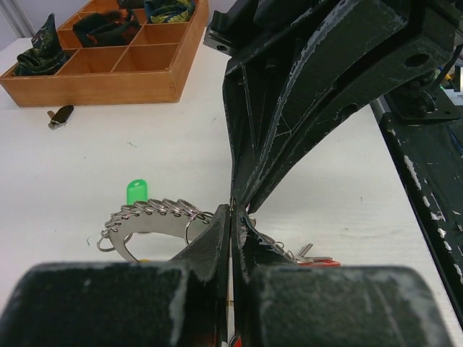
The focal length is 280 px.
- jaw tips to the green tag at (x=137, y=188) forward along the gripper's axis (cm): 10.0
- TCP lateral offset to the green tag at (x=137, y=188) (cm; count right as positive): -10.2
